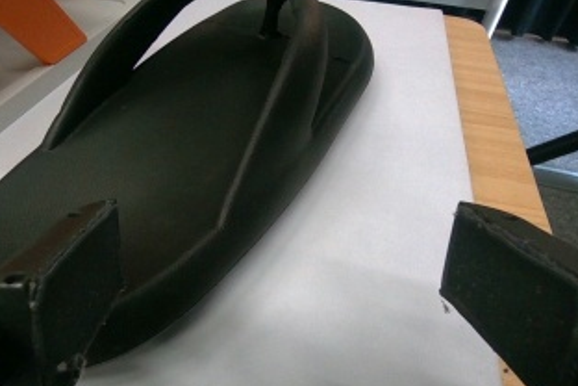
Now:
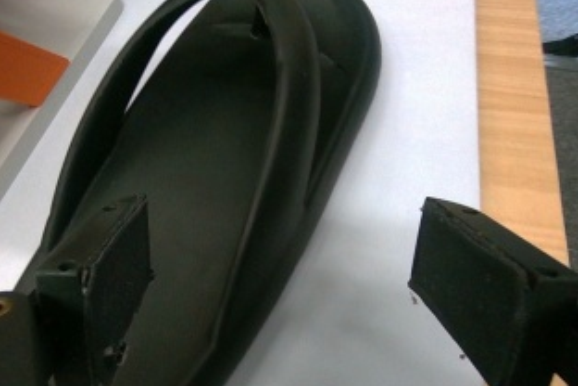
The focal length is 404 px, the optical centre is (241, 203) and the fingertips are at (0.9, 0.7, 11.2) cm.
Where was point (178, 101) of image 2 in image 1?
[188, 66]
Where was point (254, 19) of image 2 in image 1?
[263, 25]
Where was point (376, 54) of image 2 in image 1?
[370, 55]
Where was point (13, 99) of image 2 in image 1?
[32, 48]
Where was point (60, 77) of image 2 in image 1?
[77, 48]
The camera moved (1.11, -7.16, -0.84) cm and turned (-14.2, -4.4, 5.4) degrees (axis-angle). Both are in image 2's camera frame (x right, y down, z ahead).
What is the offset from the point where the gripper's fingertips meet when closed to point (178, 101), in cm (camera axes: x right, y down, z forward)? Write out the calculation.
In image 1: (188, 66)
Lens distortion: small
Without the rotation = (188, 66) rotated by (14.2, 4.4, -5.4) degrees = (196, -51)
Shift in y = -51 − 101 = -152 px
Pixels from centre = -51 − 203 = -254 px
Depth = (focal length × move down − pixels from centre × move ahead) / shift = (404 × (-7.16) − (-254) × (-0.84)) / (-152) = (-2892.64 − 213.36) / (-152) = -3106 / (-152) = 20.4 cm
Right of the camera = (x − centre x) × depth / focal length = (178 − 241) × 20.4 / 404 = -3.2 cm
Down from the camera = (y − centre y) × depth / focal length = (101 − 203) × 20.4 / 404 = -5.2 cm
Offset = (right, down, depth) − fingertips = (-3.2, -5.2, 20.4) − (0.9, 0.7, 11.2) = (-4.1, -5.9, 9.2) cm
Between the fingers? no
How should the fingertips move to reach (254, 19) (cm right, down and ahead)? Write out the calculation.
In image 1: (263, 25)
Lens distortion: small
Without the rotation = (263, 25) rotated by (14.2, 4.4, -5.4) degrees = (276, -117)
Shift in y = -117 − 19 = -136 px
Pixels from centre = -117 − 203 = -320 px
Depth = (focal length × move down − pixels from centre × move ahead) / shift = (404 × (-7.16) − (-320) × (-0.84)) / (-136) = (-2892.64 − 268.8) / (-136) = -3161.44 / (-136) = 23.2 cm
Right of the camera = (x − centre x) × depth / focal length = (254 − 241) × 23.2 / 404 = 0.7 cm
Down from the camera = (y − centre y) × depth / focal length = (19 − 203) × 23.2 / 404 = -10.6 cm
Offset = (right, down, depth) − fingertips = (0.7, -10.6, 23.2) − (0.9, 0.7, 11.2) = (-0.2, -11.3, 12.0) cm
Between the fingers? no
